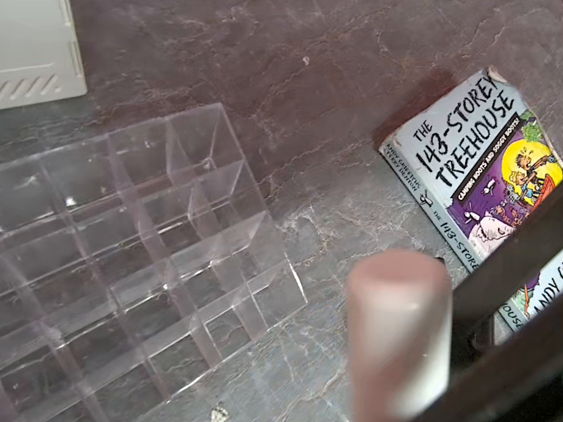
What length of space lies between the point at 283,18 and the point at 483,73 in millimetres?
170

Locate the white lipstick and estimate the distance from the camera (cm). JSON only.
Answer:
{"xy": [398, 332], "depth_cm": 6.4}

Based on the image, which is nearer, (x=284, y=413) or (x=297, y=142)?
(x=284, y=413)

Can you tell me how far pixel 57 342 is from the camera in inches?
8.95

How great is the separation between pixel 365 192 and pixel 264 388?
14.1 centimetres

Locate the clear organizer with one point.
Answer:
(57, 270)

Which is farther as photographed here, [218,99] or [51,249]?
[218,99]

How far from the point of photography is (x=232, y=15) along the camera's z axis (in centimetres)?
33.0

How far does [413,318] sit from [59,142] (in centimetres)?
24.8

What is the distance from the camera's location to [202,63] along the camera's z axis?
308mm

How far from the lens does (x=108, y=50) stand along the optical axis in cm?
29.4

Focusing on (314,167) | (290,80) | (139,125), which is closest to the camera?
(139,125)

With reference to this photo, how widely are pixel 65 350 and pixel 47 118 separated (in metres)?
0.118

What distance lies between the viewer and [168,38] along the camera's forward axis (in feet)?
1.014

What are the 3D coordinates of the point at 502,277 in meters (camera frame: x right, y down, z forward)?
(0.049, 0.014, 0.082)

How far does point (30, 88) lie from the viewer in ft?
0.857

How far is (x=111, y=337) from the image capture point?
23.2 cm

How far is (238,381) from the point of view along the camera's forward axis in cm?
23.5

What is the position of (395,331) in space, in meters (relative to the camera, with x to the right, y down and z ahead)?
(0.018, 0.018, 0.064)
